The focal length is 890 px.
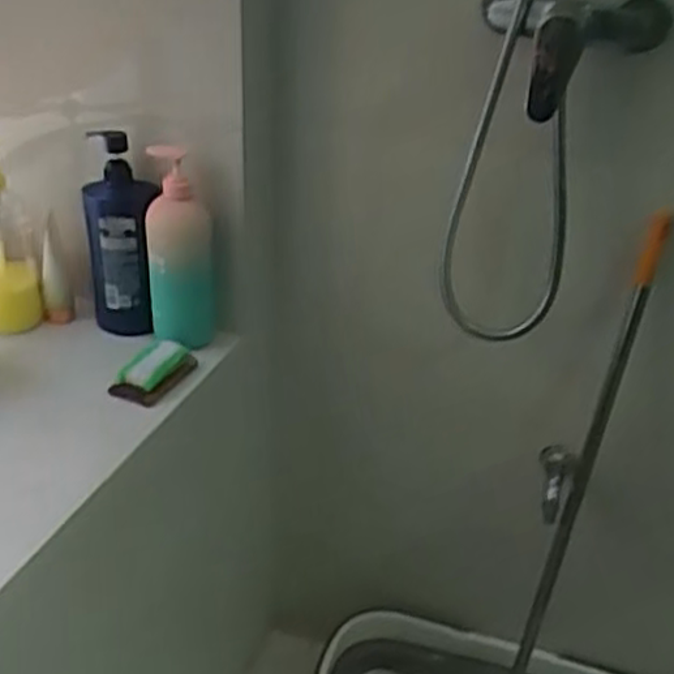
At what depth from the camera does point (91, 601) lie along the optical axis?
3.754ft

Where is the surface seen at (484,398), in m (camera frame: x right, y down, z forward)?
(0.207, 0.086, 1.257)

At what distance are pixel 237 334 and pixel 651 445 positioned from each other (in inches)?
25.50

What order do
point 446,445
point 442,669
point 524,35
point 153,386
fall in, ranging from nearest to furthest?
point 524,35
point 153,386
point 446,445
point 442,669

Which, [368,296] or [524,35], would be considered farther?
[368,296]

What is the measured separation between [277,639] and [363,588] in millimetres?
233

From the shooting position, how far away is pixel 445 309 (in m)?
1.21

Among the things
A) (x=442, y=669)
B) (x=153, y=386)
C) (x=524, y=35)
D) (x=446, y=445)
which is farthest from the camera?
(x=442, y=669)

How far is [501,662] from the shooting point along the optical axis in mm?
1425

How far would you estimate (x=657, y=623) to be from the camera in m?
1.42

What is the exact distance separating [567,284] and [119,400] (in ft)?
1.93

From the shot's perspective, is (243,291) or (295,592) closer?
(243,291)

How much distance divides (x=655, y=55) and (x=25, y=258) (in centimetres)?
87.8

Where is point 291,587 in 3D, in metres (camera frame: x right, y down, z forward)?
(-0.076, 0.417, 1.495)

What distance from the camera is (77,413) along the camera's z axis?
3.501 ft

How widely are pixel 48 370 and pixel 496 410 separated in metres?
0.61

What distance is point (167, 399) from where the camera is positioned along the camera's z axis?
1.11m

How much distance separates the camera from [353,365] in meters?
1.26

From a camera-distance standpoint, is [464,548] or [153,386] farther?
[464,548]

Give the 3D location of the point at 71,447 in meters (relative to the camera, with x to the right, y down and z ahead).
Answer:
(-0.298, 0.124, 1.002)

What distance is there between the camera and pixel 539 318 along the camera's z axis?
1.15m

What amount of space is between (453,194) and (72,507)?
0.59m

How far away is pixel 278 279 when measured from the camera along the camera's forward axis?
1.21 metres
